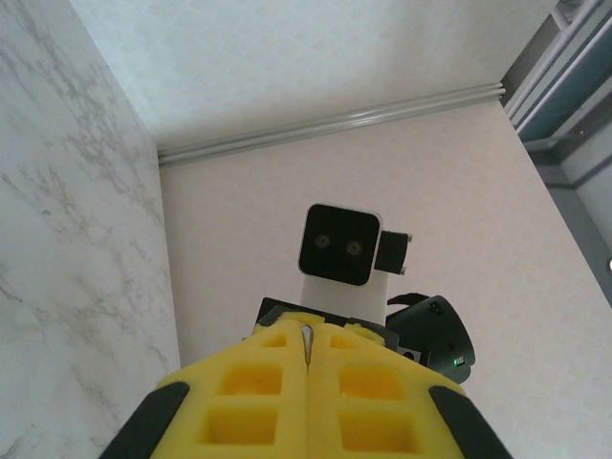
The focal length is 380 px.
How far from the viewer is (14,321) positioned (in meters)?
0.312

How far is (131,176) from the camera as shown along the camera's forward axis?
2.243ft

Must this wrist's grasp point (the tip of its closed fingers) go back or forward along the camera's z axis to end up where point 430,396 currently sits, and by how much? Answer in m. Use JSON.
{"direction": "back", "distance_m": 0.034}

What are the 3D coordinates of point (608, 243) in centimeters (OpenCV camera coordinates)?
(247.7, 12.6, 302.0)

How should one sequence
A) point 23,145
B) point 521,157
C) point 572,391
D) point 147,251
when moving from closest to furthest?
1. point 23,145
2. point 147,251
3. point 572,391
4. point 521,157

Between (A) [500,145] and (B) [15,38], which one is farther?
(A) [500,145]

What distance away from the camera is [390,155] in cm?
97.5

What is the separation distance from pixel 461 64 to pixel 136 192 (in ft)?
2.642

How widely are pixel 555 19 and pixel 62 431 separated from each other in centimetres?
306.3

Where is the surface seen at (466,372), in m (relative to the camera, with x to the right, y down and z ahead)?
(0.117, 0.105, 0.269)

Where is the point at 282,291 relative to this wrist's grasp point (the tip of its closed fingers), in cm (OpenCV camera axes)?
(-5.1, 11.1, 74.2)

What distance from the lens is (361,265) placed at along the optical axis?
205mm

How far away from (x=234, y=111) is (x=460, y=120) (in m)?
0.604

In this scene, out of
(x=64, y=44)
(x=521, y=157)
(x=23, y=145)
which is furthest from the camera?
(x=521, y=157)

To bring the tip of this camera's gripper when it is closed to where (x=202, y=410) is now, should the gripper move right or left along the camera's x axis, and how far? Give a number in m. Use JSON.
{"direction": "left", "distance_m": 0.017}

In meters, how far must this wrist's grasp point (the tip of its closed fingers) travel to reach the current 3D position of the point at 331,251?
0.115

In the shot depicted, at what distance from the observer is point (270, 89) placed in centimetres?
84.1

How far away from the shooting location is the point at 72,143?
0.484 m

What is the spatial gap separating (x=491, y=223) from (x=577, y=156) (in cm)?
298.3

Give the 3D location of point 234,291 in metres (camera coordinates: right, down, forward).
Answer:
(-0.156, 0.141, 0.834)

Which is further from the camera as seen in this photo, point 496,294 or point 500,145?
point 500,145

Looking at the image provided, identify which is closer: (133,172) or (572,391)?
(133,172)

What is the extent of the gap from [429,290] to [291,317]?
735 millimetres

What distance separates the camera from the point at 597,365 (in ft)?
2.574

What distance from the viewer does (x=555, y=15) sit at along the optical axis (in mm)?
2300

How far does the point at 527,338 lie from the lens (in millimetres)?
805

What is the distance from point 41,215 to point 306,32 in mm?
573
